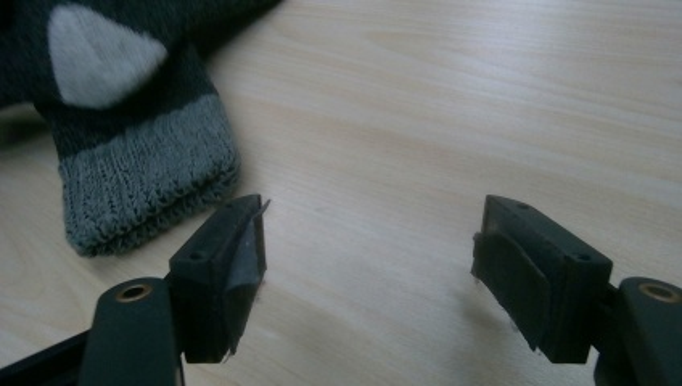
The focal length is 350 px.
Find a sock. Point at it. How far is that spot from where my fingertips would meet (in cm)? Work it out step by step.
Where the fingertips would meet: at (368, 213), depth ≈ 11.2 cm
Sock: at (148, 151), depth ≈ 15.8 cm
Forward = object depth - fingertip depth = 15.8 - 11.2 = 4.6 cm
Right of the fingertips ≈ -9.6 cm
Down from the fingertips ≈ -2.5 cm
Total distance = √(forward² + right² + down²) = √(4.6² + (-9.6)² + (-2.5)²) = 10.9 cm
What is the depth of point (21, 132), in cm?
20.8
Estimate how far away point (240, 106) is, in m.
0.185
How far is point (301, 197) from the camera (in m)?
0.149
